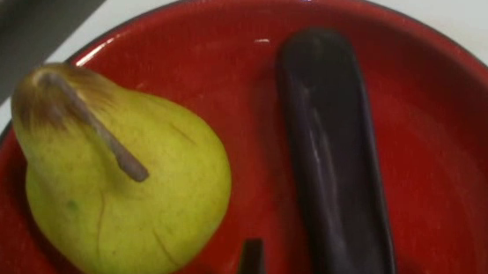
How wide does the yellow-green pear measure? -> 2.9 inches
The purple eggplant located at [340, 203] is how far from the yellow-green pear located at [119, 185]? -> 3.4 inches
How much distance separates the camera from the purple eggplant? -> 8.4 inches
